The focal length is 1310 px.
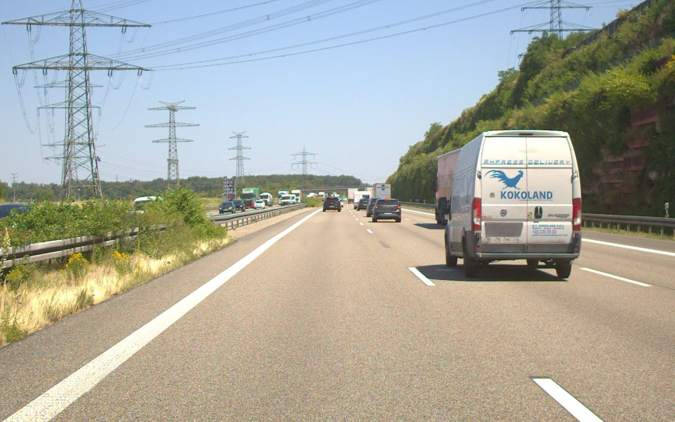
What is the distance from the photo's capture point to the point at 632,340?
549 inches

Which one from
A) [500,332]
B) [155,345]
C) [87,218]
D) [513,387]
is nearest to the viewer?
[513,387]

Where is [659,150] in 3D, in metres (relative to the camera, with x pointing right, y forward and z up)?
(16.59, 67.43, 3.09)

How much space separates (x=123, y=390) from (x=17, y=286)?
8736mm

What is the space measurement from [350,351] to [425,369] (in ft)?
4.72

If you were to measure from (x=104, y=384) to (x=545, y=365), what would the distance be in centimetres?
397

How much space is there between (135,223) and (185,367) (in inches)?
710

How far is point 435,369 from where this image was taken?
11454mm

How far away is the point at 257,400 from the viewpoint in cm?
965

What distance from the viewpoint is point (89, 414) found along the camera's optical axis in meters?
9.04

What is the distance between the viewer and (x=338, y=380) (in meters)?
10.7

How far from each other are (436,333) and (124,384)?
5.01 metres

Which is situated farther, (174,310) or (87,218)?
(87,218)

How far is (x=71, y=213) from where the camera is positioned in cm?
2326

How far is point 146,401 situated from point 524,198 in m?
13.8

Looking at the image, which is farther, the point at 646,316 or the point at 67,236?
the point at 67,236

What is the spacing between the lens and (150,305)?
17.8 meters

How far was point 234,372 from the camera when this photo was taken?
11.1 meters

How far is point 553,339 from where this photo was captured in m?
14.0

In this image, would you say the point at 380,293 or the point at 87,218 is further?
the point at 87,218

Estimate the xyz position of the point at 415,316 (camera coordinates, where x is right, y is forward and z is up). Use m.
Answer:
(1.00, 16.66, -1.34)

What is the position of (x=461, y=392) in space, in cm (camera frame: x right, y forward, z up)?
(97, 1017, -140)

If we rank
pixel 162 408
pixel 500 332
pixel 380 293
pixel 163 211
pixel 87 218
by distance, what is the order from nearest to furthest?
pixel 162 408 < pixel 500 332 < pixel 380 293 < pixel 87 218 < pixel 163 211
